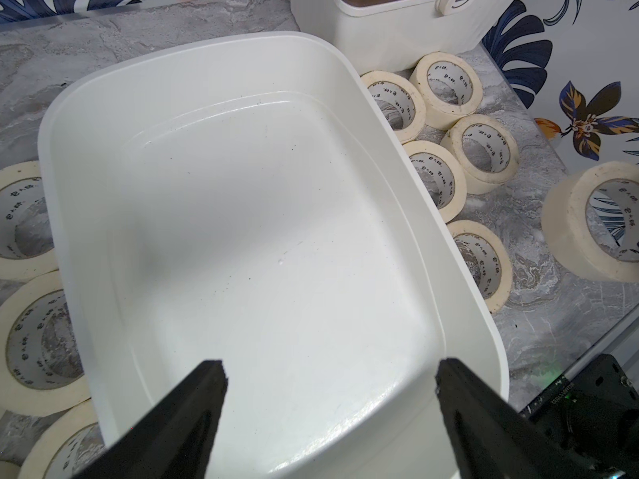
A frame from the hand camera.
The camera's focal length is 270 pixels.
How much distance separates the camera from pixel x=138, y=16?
15.4 inches
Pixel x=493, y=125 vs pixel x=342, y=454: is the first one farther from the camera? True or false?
true
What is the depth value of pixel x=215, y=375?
3.8 inches
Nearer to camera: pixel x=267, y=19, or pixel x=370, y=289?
pixel x=370, y=289
